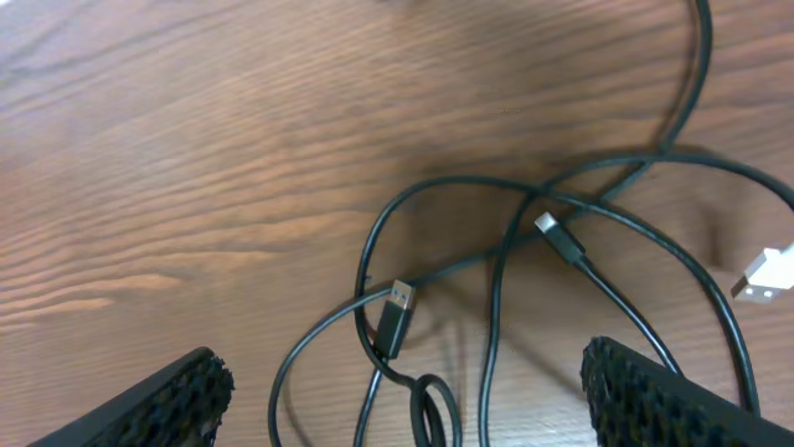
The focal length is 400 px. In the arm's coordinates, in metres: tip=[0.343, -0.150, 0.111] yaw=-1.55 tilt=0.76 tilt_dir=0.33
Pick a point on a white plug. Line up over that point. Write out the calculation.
White plug: at (767, 278)
Spot straight below the gripper: (461, 349)
Gap right in the picture ≈ 0.131 m
Gap up in the picture ≈ 0.031 m
Picture right, in the arm's axes = (cos(yaw), sin(yaw)) = (cos(-1.55), sin(-1.55)) = (0.021, -1.000)
Picture up, in the arm's axes = (-sin(yaw), cos(yaw)) = (1.000, 0.021)
Move = gap right × picture right + gap up × picture up = 0.131 × (0.021, -1.000) + 0.031 × (1.000, 0.021) = (0.034, -0.130) m
New position = tip + move = (0.343, -0.150) + (0.034, -0.130) = (0.377, -0.280) m
Length of the move = √(0.034² + (-0.130)²) = 0.134 m
Lined up to begin with (within 0.02 m)? 0.134 ≥ 0.02, so no
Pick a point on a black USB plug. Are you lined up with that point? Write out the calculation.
Black USB plug: at (398, 308)
Spot straight below the gripper: (461, 349)
Gap right in the picture ≈ -0.031 m
Gap up in the picture ≈ 0.021 m
Picture right, in the arm's axes = (cos(yaw), sin(yaw)) = (cos(-1.55), sin(-1.55)) = (0.021, -1.000)
Picture up, in the arm's axes = (-sin(yaw), cos(yaw)) = (1.000, 0.021)
Move = gap right × picture right + gap up × picture up = -0.031 × (0.021, -1.000) + 0.021 × (1.000, 0.021) = (0.020, 0.031) m
New position = tip + move = (0.343, -0.150) + (0.020, 0.031) = (0.363, -0.119) m
Length of the move = √(0.020² + 0.031²) = 0.037 m
Lined up (within 0.02 m)? 0.037 ≥ 0.02, so no
